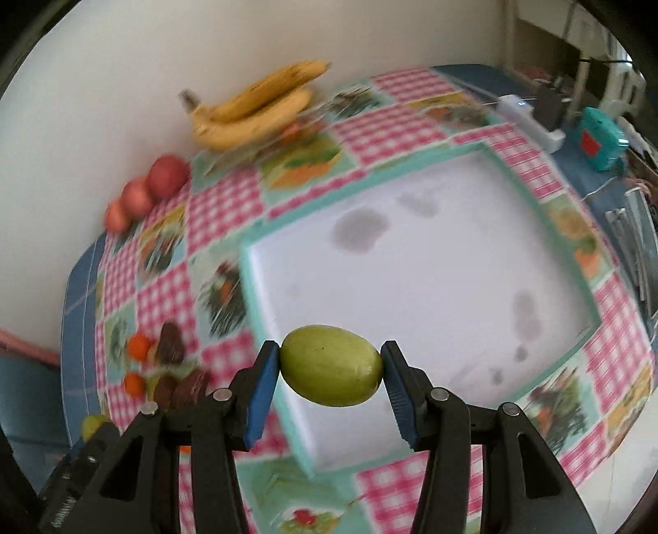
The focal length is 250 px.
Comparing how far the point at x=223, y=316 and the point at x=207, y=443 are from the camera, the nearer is the point at x=207, y=443.
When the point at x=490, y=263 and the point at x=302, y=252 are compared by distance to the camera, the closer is the point at x=490, y=263.
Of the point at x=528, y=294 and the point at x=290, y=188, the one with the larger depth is the point at x=290, y=188.
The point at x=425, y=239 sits 22.4 centimeters from the camera.
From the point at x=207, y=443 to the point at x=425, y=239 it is 22.9 centimeters.
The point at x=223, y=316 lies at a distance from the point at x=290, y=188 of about 16.8 centimeters.
